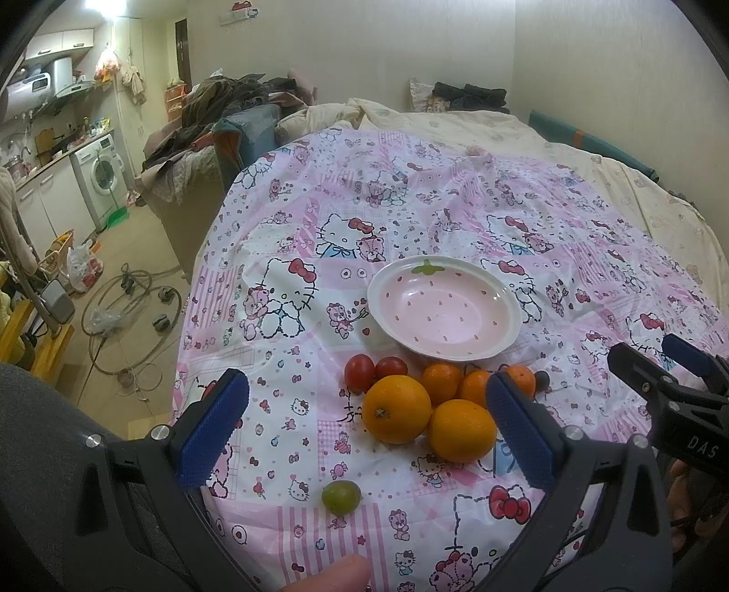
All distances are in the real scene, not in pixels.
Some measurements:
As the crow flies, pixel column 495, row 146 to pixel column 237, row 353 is 120.7 centimeters.
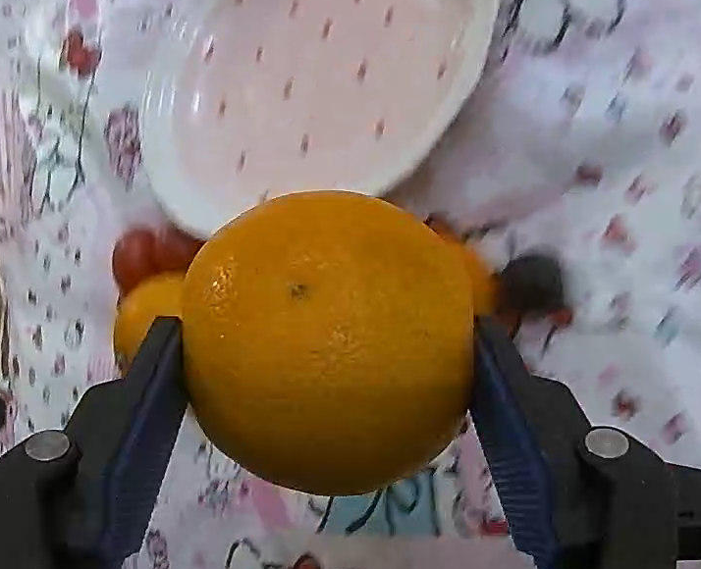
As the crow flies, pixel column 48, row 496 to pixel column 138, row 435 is 1.8 centimeters.
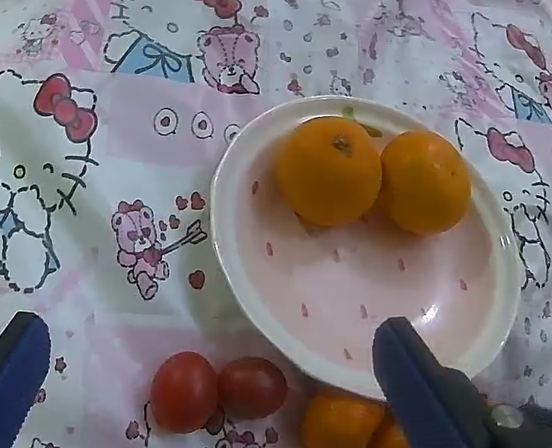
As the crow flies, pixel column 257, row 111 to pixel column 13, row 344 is 23.3 centimeters.
